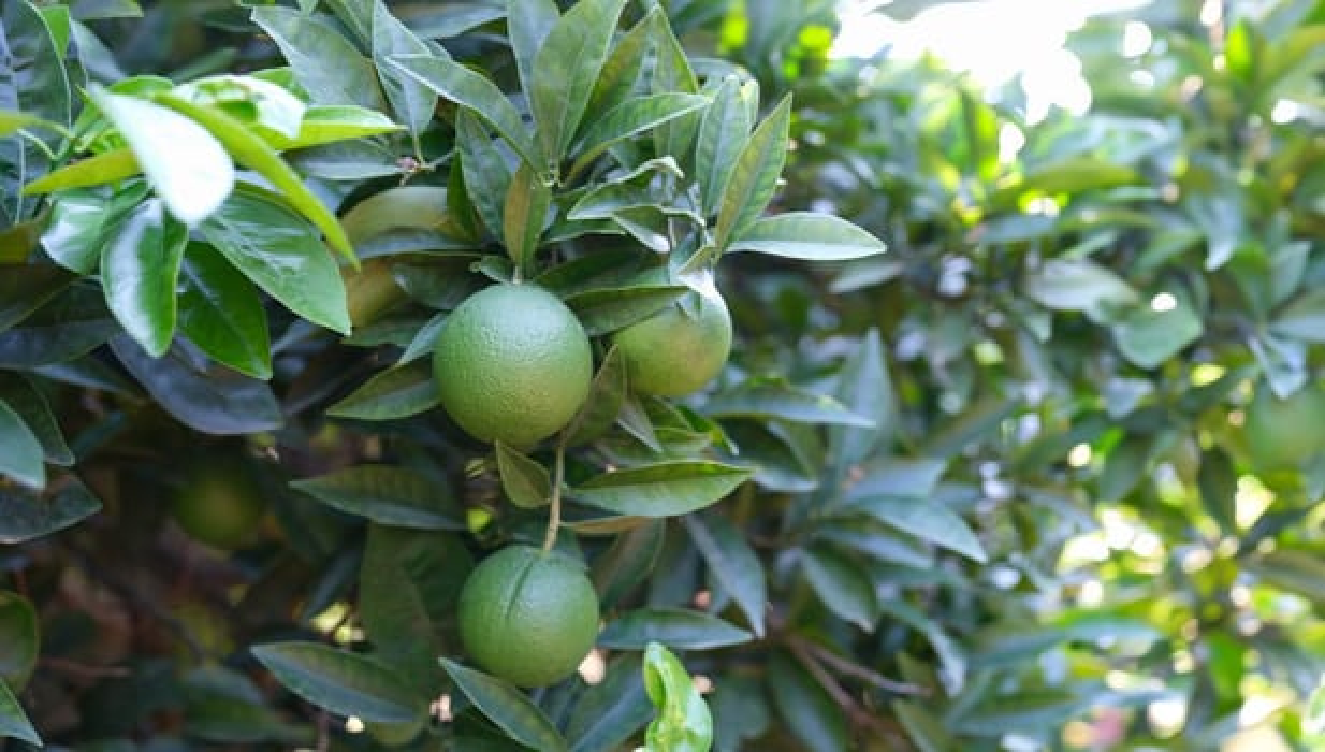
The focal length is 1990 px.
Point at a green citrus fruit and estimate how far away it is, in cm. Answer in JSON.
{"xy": [512, 364], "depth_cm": 83.2}
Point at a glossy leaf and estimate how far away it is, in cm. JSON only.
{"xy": [267, 168], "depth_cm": 72.2}
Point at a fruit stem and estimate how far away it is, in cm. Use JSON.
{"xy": [555, 493], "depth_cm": 91.8}
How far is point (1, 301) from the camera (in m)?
0.845
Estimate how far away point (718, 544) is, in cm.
107.1
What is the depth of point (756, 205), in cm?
87.0
